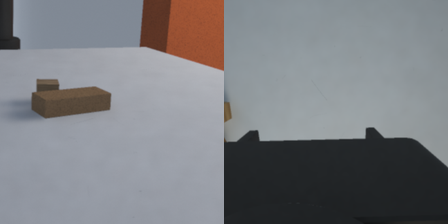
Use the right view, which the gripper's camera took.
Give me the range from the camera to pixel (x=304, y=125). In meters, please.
Approximately 0.299 m.
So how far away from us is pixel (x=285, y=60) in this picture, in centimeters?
That's 26.8 cm.
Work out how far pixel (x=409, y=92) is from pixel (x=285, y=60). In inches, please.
~8.1 in
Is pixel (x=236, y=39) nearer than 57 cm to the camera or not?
yes
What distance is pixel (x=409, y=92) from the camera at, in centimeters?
The camera is 28.9 cm from pixel (x=409, y=92).
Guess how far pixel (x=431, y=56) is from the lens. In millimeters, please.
It's about 274 mm away.
